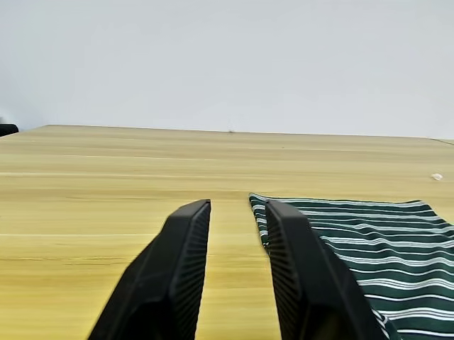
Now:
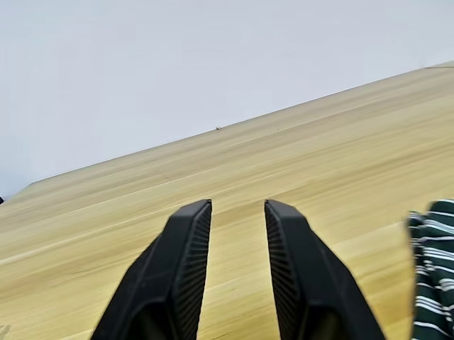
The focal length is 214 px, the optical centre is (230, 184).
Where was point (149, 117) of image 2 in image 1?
[173, 101]
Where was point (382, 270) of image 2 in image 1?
hidden
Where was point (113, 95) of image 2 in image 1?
[149, 72]
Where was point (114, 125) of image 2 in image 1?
[140, 98]
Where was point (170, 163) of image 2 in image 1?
[177, 146]
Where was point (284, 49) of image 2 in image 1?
[308, 82]
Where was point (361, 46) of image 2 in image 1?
[376, 101]
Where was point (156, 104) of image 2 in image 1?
[183, 92]
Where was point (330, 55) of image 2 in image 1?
[346, 100]
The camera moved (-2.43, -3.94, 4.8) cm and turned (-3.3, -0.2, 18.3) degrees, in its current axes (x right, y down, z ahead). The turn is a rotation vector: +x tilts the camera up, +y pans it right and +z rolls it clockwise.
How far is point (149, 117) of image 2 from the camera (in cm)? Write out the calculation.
Same point in image 1: (173, 101)
Lens distortion: small
With the camera's turn undone = (173, 101) rotated by (3.3, 0.2, -18.3) degrees = (147, 109)
Shift in y = 109 - 117 = -8 px, too small to triangulate
Depth ~ 65.6 cm
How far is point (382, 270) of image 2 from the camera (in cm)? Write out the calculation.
Same point in image 1: hidden, so can't triangulate
Depth ~ 19.3 cm
